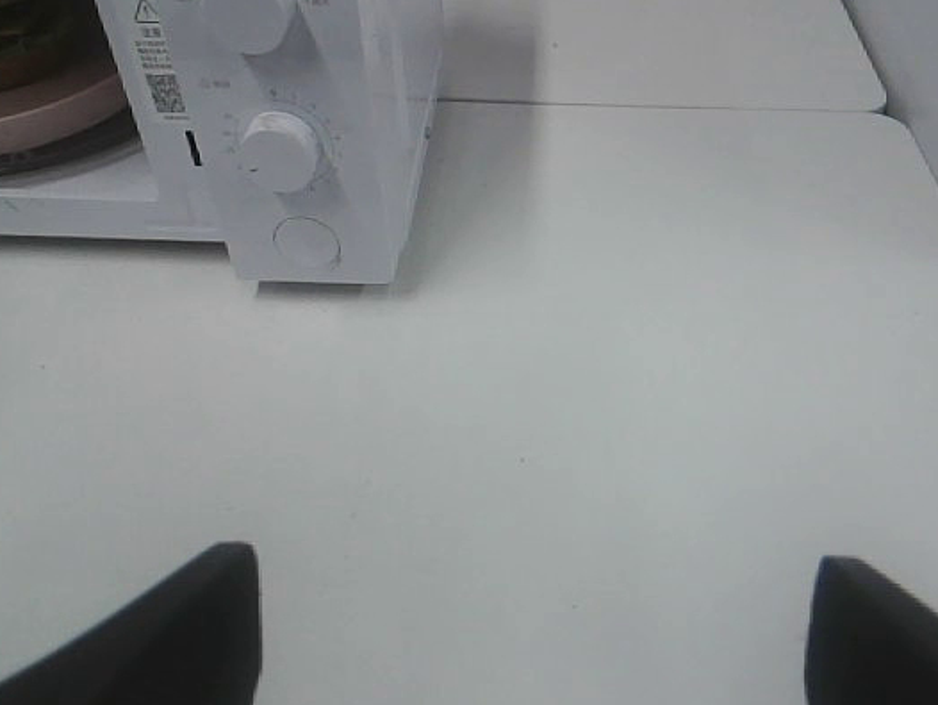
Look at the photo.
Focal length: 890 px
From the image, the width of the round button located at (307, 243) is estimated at 1.4 inches.
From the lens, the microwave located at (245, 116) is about 17.5 inches away.
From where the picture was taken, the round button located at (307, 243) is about 19.7 inches away.
